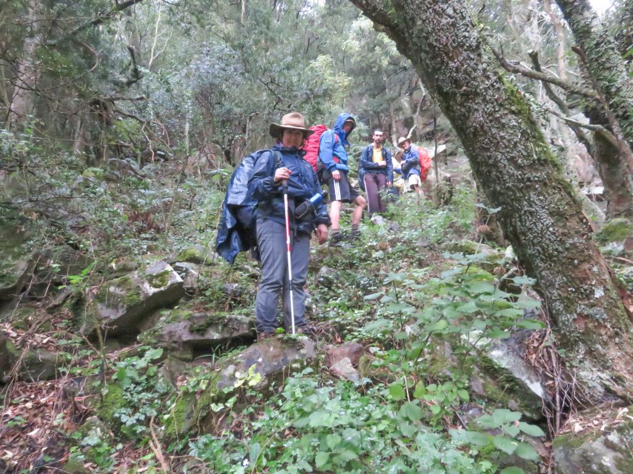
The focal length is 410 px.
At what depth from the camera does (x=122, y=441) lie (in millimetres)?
3195

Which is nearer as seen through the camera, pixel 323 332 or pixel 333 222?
pixel 323 332

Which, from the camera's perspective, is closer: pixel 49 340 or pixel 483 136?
pixel 483 136

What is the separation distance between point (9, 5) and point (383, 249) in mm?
6186

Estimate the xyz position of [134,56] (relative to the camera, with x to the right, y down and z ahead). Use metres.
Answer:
(-4.07, -4.04, 9.16)

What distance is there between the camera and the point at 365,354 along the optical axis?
3.64m

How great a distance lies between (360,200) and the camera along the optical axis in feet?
22.5

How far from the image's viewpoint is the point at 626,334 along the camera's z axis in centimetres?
284

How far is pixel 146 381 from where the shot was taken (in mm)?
3615

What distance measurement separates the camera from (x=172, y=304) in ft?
15.5

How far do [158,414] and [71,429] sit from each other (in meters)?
0.68

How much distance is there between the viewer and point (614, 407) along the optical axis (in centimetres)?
266

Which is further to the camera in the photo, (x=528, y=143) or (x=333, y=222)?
(x=333, y=222)

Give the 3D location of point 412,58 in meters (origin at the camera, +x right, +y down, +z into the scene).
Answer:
(0.79, -1.47, 3.37)

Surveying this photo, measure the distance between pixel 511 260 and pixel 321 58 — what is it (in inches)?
688

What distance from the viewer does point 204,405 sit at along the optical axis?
322 cm

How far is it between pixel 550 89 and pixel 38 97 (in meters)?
8.18

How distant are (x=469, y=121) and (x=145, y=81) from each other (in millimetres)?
10061

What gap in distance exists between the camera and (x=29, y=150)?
187 inches

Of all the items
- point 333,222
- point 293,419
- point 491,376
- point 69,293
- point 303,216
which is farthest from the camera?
point 333,222

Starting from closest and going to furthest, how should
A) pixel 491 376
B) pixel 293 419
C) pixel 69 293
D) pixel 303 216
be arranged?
pixel 293 419, pixel 491 376, pixel 303 216, pixel 69 293

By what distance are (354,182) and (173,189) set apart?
7156 mm

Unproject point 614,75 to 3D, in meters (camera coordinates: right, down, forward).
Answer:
(3.22, -1.74, 4.41)
